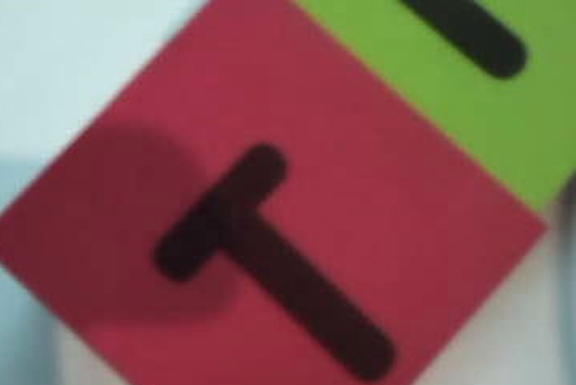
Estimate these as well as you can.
<question>Is the red block @ (386,210) narrow enough to fit between fingers that open to 1 inch? Format: JSON</question>
<answer>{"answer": false}</answer>
<question>Must the red block @ (386,210) go left or right to be in the horizontal centre of the picture? Format: JSON</question>
<answer>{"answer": "left"}</answer>
